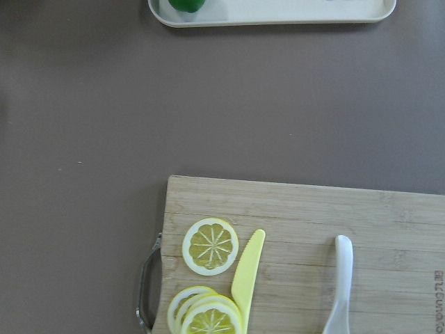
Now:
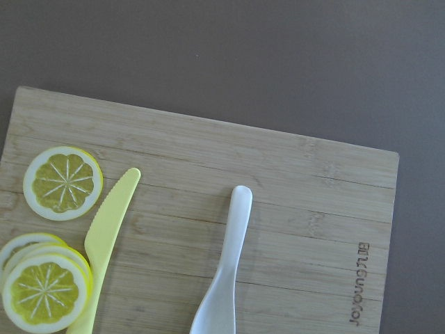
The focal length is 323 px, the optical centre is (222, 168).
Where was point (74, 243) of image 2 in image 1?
[222, 292]
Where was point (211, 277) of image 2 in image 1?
[328, 309]
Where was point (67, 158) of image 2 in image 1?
[211, 227]
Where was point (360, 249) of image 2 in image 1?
[436, 276]
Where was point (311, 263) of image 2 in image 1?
[400, 291]
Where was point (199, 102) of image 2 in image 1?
[297, 171]
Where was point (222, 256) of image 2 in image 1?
[337, 292]
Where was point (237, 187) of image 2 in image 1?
[338, 237]
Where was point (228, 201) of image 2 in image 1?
[332, 248]
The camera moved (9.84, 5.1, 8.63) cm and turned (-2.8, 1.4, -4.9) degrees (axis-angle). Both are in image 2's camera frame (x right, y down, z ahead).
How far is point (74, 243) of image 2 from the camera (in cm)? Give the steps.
Same point in image 1: (222, 292)
Lens distortion: small
Corrected for the turn = (222, 292) rotated by (2.8, -1.4, 4.9) degrees = (204, 274)
Disparity in x = 204 - 74 = 130 px
Pixels from centre = 204 - 222 = -18 px
Depth = (focal length · move right - pixels from centre · move ahead) / disparity = (323 · 9.84 - (-18) · 8.63) / 130 = (3178.32 - (-155.34)) / 130 = 3333.66 / 130 = 25.6 cm
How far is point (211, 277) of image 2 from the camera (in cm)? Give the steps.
Same point in image 1: (328, 309)
Lens distortion: small
Corrected for the turn = (328, 309) rotated by (2.8, -1.4, 4.9) degrees = (306, 298)
Disparity in x = 306 - 211 = 95 px
Pixels from centre = 306 - 222 = 84 px
Depth = (focal length · move right - pixels from centre · move ahead) / disparity = (323 · 9.84 - 84 · 8.63) / 95 = (3178.32 - 724.92) / 95 = 2453.4 / 95 = 25.8 cm
